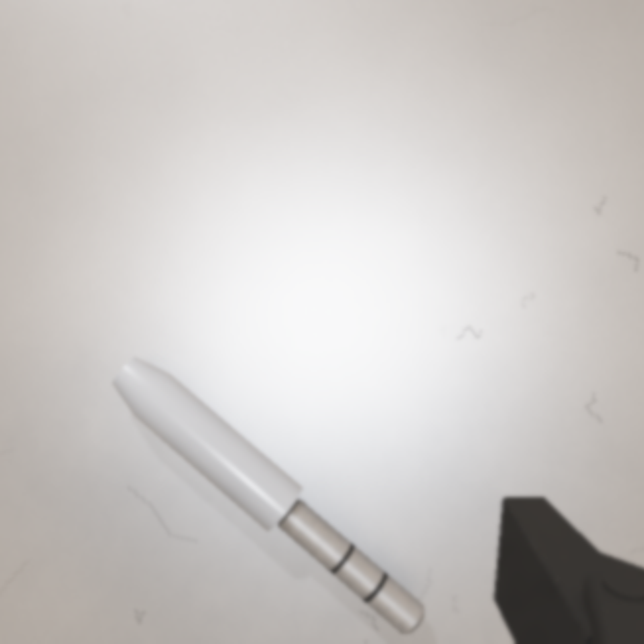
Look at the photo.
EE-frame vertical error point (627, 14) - 7 cm up.
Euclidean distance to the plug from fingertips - 4 cm.
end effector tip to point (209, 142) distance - 8 cm.
